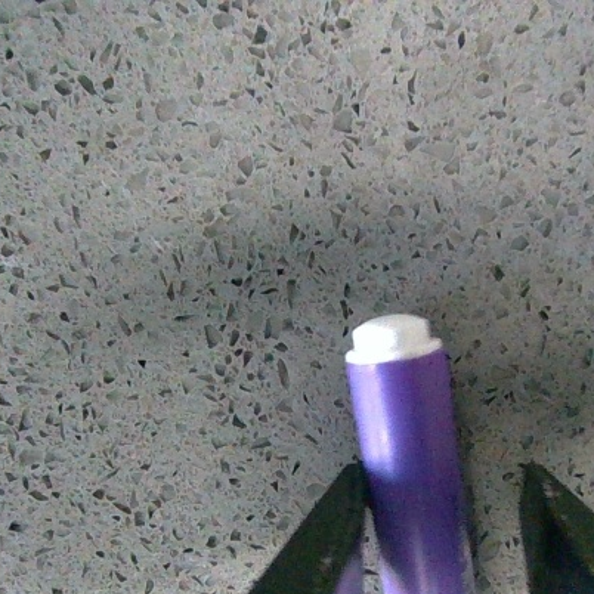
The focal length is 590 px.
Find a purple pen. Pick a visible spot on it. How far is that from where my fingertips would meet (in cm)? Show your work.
Where the fingertips would meet: pixel (434, 487), depth ≈ 10.2 cm
Purple pen: pixel (398, 365), depth ≈ 8.7 cm
Ahead = object depth − fingertip depth = 8.7 − 10.2 = -1.5 cm
Right of the fingertips ≈ -0.7 cm
Down from the fingertips ≈ -2.1 cm
Total distance = √(ahead² + right² + down²) = √((-1.5)² + (-0.7)² + (-2.1)²) = 2.7 cm
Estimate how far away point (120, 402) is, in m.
0.102
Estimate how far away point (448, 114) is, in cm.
9.5
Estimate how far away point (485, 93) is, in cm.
9.4
